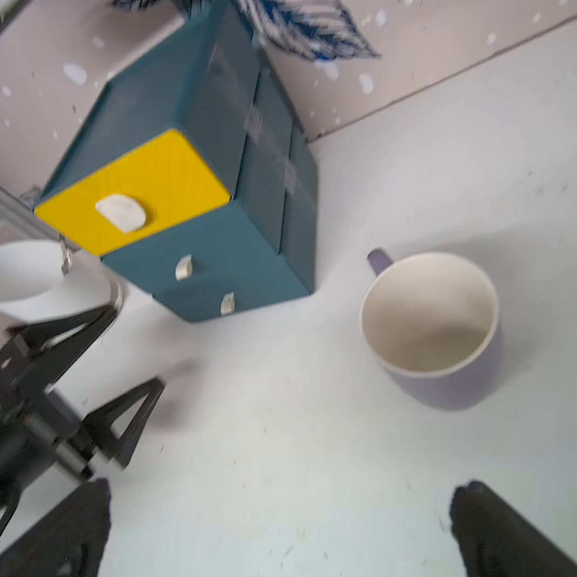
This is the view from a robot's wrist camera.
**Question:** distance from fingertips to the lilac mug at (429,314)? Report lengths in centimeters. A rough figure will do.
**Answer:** 22 cm.

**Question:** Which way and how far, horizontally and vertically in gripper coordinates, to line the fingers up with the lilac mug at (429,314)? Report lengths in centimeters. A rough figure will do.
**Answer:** 12 cm to the right and 5 cm down.

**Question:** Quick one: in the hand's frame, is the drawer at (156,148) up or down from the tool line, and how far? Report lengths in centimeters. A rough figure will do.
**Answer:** 6 cm up.

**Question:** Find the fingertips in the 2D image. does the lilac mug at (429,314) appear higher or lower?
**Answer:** Higher.

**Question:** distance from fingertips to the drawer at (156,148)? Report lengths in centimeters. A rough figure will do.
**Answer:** 24 cm.

